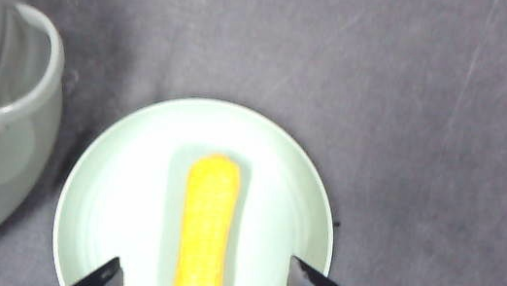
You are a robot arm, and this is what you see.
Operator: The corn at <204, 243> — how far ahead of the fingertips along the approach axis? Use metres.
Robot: around 0.148 metres
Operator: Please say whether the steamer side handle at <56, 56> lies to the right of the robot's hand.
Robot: no
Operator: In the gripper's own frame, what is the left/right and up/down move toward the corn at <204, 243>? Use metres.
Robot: left: 0.001 metres and down: 0.074 metres
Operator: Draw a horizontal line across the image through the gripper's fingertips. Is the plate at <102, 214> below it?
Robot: no
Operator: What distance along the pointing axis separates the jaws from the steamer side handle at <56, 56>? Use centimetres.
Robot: around 13.9 centimetres
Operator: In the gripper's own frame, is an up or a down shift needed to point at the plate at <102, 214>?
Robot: down
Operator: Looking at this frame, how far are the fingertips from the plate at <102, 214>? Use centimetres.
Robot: around 22.1 centimetres
